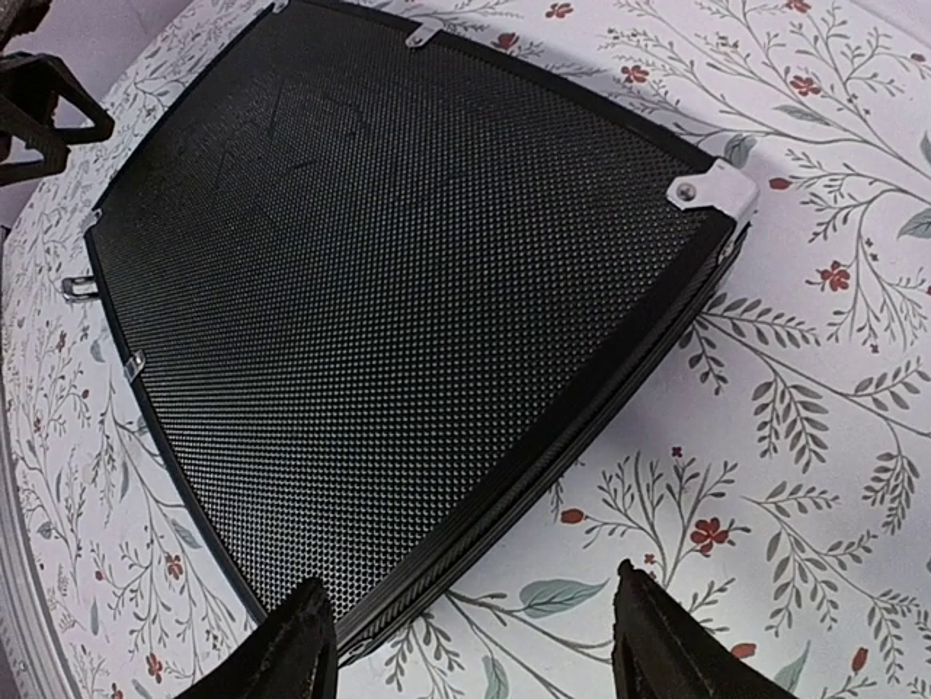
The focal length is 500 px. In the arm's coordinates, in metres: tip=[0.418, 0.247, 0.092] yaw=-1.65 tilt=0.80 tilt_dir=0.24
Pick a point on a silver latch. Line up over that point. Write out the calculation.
Silver latch: at (428, 28)
Going straight down, the gripper lands at: (545, 555)
Offset right in the picture ≈ -0.022 m
Offset up in the picture ≈ 0.206 m
Picture right, in the arm's axes = (cos(yaw), sin(yaw)) = (cos(-1.65), sin(-1.65)) = (-0.079, -0.997)
Picture up, in the arm's axes = (-sin(yaw), cos(yaw)) = (0.997, -0.079)
Move = offset right × picture right + offset up × picture up = -0.022 × (-0.079, -0.997) + 0.206 × (0.997, -0.079) = (0.207, 0.006) m
Goal = tip + move = (0.418, 0.247) + (0.207, 0.006) = (0.625, 0.253) m
Length of the move = √(0.207² + 0.006²) = 0.207 m
Lined up before the move (within 0.02 m)? 0.207 ≥ 0.02, so no
